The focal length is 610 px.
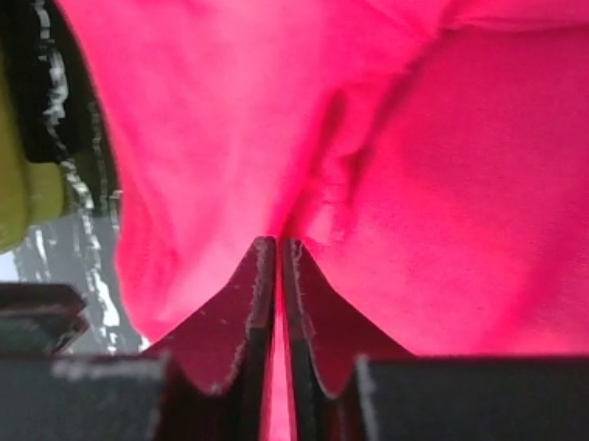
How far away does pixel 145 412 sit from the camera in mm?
40

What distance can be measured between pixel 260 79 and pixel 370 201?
49 mm

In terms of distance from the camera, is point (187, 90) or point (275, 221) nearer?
point (275, 221)

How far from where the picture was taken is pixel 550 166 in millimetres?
123

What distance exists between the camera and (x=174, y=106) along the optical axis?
232 millimetres

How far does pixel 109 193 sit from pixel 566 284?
260 millimetres

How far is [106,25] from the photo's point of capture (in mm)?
247

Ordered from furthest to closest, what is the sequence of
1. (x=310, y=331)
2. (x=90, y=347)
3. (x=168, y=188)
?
(x=90, y=347) → (x=168, y=188) → (x=310, y=331)

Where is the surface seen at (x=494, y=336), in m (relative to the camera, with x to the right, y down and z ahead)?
(0.049, 0.028, 0.151)

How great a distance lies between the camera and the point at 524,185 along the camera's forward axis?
130 millimetres

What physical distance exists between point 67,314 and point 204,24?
0.122 m

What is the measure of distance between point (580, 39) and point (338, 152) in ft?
0.222

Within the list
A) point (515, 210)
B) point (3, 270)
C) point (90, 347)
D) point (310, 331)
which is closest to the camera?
point (310, 331)

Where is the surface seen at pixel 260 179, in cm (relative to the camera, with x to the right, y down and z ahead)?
(-1.0, -1.3, 18.2)

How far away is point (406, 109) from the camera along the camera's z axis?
14.8 centimetres

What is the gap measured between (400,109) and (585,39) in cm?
4.8

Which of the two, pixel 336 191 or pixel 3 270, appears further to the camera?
pixel 3 270

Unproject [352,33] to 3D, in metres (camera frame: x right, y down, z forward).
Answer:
(0.014, -0.044, 0.142)

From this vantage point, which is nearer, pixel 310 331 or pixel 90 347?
pixel 310 331

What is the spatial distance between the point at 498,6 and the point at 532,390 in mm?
99

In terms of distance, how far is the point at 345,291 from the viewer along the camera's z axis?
10.9 centimetres

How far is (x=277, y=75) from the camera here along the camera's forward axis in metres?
0.167

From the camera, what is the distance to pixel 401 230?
0.162m
